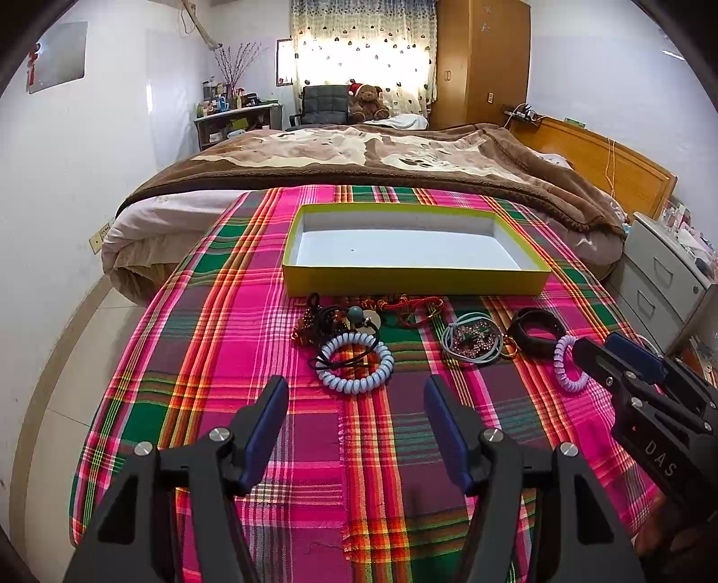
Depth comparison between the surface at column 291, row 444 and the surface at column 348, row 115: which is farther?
surface at column 348, row 115
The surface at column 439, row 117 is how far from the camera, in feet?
6
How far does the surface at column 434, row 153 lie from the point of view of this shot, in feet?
4
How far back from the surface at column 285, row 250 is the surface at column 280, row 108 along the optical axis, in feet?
6
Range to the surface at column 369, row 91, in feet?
6
